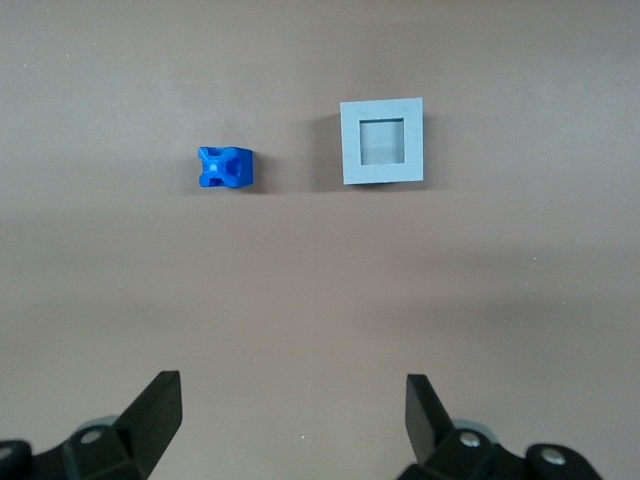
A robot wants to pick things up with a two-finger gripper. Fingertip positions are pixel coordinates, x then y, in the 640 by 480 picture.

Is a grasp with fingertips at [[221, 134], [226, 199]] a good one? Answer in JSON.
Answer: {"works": true}

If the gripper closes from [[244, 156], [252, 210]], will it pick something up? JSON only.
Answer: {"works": false, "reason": "finger_hits_object"}

